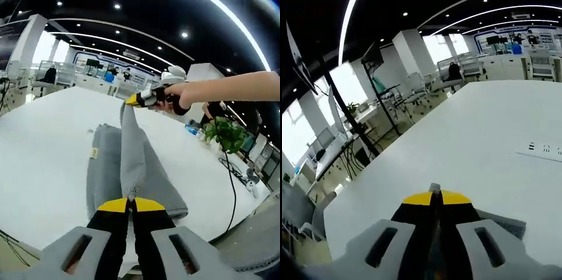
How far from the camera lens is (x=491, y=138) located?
0.299 metres

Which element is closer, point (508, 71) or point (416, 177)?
point (416, 177)

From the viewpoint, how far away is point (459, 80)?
2.087 metres

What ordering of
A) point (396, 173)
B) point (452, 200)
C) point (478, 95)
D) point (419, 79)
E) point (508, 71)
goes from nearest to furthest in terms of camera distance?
point (452, 200) → point (396, 173) → point (478, 95) → point (508, 71) → point (419, 79)

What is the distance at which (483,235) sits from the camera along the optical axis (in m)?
0.046

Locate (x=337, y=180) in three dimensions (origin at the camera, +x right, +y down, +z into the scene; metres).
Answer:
(-1.982, 0.949, 2.267)

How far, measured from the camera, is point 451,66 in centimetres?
215.5

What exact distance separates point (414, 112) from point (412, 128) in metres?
2.679

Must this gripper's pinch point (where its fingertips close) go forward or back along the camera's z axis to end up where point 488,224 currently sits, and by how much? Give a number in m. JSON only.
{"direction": "back", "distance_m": 0.078}

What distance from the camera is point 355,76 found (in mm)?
3630

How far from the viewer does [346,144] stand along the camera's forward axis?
452mm

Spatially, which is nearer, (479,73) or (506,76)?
(506,76)

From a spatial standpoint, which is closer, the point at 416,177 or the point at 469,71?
the point at 416,177

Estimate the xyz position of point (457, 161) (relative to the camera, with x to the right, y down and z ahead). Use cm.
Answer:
(8.8, 5.3, 29.5)

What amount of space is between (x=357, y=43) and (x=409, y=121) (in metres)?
3.314

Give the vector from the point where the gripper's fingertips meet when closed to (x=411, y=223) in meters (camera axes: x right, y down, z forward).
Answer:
(-0.030, -0.001, -0.066)

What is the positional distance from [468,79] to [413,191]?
2736mm

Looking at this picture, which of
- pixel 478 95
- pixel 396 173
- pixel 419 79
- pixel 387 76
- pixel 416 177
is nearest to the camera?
pixel 416 177

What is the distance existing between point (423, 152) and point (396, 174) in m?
0.108

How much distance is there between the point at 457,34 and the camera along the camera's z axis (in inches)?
184.24

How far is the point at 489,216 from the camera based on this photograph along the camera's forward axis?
0.155 meters

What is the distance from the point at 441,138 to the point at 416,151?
9.4 centimetres

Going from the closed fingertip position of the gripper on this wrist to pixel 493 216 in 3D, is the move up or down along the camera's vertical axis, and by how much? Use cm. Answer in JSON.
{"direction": "down", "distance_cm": 8.0}

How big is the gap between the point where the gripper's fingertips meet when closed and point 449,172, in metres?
0.159

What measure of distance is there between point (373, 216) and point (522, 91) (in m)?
0.739

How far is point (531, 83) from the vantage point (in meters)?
0.424

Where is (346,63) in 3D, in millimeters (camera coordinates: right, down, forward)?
(-2876, -2752, 3251)
